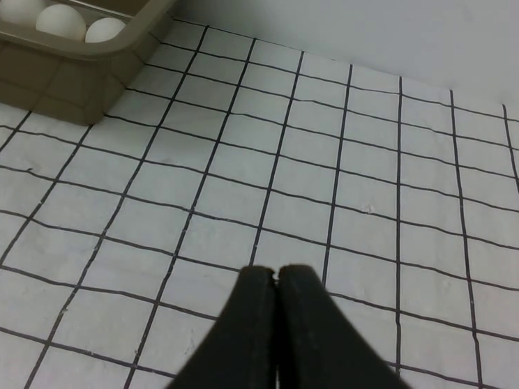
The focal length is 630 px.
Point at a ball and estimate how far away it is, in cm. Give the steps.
Location: (23, 4)
Opposite edges: (0, 1), (41, 11)
Size in pixels = √((41 − 0)² + (11 − 1)²) = 42 px
Real size ≈ 3.5 cm
Depth = focal length × real size ÷ size in pixels = 630 × 3.5 ÷ 42 = 52.5 cm
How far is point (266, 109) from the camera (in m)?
0.533
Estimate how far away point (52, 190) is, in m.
0.427
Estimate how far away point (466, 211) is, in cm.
47.6
